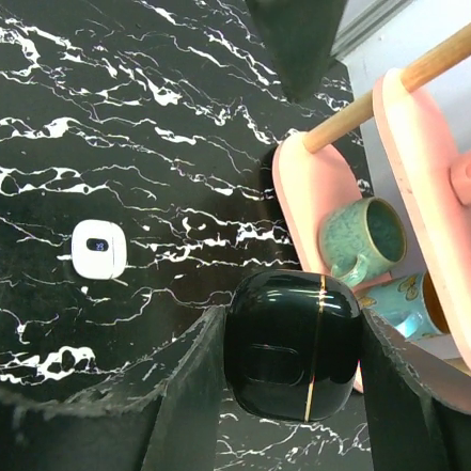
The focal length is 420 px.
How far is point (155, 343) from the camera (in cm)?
39.9
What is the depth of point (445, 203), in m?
0.488
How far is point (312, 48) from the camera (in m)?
0.168
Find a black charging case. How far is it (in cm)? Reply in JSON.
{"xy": [292, 347], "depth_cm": 12.6}
